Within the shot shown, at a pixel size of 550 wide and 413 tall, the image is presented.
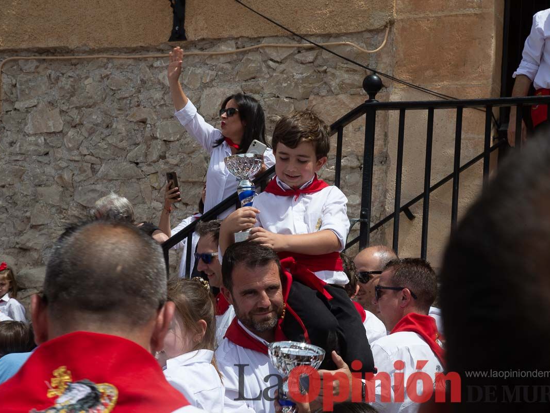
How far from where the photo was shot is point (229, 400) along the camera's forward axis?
3100mm

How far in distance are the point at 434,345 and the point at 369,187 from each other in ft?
4.05

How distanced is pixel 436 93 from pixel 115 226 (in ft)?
14.8

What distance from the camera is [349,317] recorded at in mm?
3330

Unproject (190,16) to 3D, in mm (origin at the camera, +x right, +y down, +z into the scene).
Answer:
(-776, -1745, 6711)

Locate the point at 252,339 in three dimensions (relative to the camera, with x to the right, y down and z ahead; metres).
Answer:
(-0.10, 0.60, 3.28)

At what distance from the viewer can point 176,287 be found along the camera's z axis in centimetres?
327

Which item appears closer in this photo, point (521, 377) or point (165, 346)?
point (521, 377)

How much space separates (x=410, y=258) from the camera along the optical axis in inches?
153

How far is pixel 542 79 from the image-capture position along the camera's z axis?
15.1ft

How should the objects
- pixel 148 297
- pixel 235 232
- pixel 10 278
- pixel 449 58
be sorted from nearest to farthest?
pixel 148 297 < pixel 235 232 < pixel 449 58 < pixel 10 278

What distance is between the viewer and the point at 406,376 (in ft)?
10.5

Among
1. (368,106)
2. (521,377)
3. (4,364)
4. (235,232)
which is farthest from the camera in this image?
(368,106)

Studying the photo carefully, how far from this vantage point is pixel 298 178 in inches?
141

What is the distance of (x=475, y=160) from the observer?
5.23 m

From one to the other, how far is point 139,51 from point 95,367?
5812 millimetres

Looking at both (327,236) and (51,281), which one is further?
(327,236)

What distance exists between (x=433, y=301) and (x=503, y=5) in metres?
3.07

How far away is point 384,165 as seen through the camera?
5.95 meters

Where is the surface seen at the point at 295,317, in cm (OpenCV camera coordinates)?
(9, 50, 325)

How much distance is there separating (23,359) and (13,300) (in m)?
4.12

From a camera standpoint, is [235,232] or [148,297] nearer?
[148,297]

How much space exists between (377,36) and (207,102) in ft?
5.34
